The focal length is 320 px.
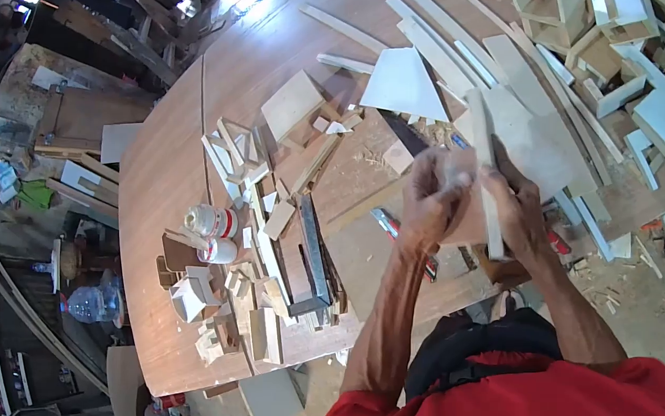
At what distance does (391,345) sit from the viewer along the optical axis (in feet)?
1.17

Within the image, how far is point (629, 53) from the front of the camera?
0.36m

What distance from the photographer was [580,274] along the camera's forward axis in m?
0.96

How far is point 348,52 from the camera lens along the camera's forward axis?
0.76 meters

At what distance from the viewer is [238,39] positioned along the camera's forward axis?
108.1 centimetres

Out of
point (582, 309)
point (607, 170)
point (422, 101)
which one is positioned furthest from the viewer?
point (422, 101)

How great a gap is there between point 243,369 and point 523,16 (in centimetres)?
104.3

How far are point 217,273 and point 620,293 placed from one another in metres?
1.48

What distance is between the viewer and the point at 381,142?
0.67m

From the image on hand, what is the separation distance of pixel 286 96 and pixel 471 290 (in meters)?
0.58

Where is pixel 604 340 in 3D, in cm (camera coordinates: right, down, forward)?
(30.1, 14.7, 24.4)

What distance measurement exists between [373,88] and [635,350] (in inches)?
54.87

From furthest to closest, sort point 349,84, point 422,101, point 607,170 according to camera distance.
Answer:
point 349,84, point 422,101, point 607,170

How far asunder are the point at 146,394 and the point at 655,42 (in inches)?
123.89

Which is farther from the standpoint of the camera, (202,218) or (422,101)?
(202,218)

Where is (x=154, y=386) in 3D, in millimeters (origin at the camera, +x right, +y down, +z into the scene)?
(-784, 681, 1037)

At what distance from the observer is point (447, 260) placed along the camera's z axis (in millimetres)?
531

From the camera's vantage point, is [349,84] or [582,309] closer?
[582,309]

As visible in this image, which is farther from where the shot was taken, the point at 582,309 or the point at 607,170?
the point at 607,170

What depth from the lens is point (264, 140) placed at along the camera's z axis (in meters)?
0.85

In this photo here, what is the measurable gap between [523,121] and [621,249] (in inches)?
35.32

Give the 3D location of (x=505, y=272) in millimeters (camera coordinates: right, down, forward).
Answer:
(289, 108, 481)

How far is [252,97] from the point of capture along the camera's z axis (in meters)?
0.92
